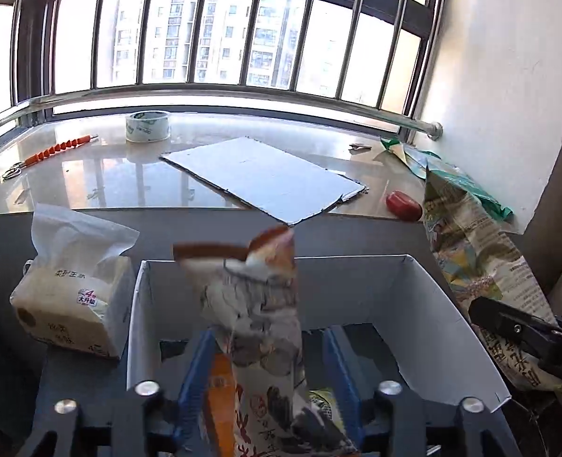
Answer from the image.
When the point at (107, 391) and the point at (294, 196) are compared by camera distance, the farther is the point at (294, 196).
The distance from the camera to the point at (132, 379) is 5.6 in.
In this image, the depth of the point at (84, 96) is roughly 21.5 in.
